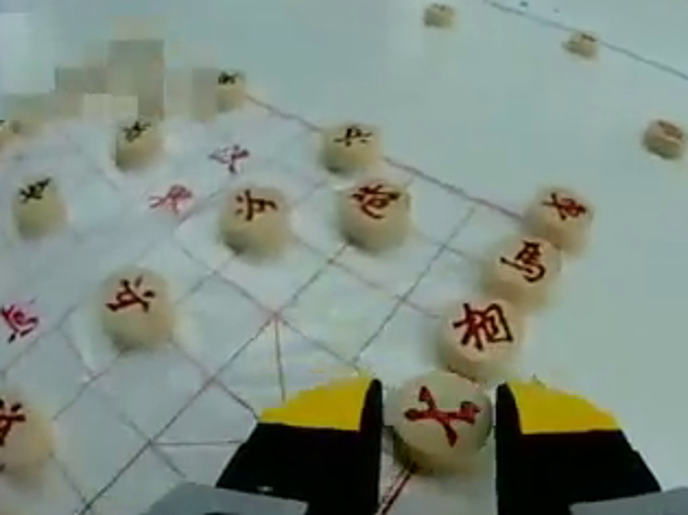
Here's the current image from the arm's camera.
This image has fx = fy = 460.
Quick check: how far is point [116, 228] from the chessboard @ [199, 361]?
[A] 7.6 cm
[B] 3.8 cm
[A] 7.6 cm
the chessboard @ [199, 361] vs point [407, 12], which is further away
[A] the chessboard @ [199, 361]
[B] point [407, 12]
[B] point [407, 12]
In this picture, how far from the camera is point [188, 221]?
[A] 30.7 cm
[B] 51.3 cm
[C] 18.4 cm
[C] 18.4 cm
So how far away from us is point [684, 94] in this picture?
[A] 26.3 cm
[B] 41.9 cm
[A] 26.3 cm
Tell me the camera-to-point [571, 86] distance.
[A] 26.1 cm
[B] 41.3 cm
[A] 26.1 cm
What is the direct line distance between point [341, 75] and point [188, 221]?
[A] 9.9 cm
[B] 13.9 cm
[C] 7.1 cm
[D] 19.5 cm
[B] 13.9 cm
